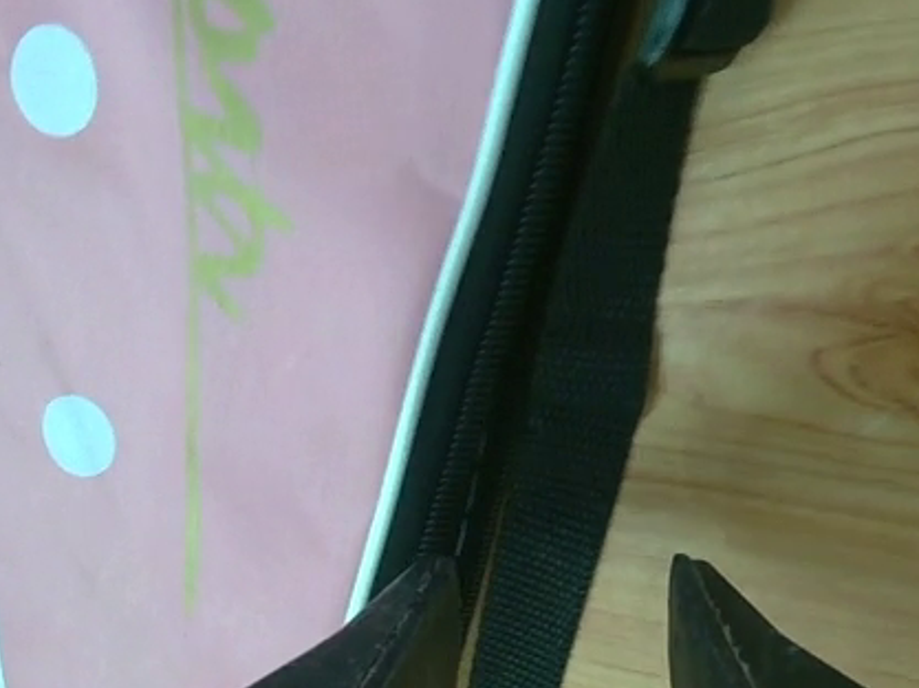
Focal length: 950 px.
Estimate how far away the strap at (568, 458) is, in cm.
16.5
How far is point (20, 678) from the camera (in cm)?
24.7
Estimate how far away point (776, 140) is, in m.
0.14
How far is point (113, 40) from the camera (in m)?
0.17
